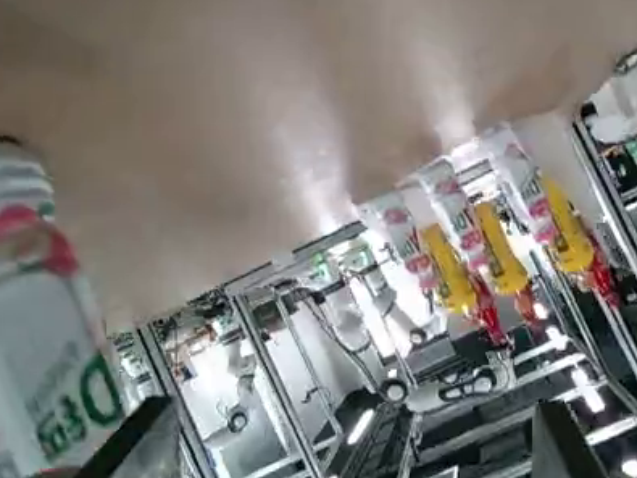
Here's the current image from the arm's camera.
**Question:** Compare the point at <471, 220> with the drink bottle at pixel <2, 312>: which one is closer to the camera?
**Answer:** the drink bottle at pixel <2, 312>

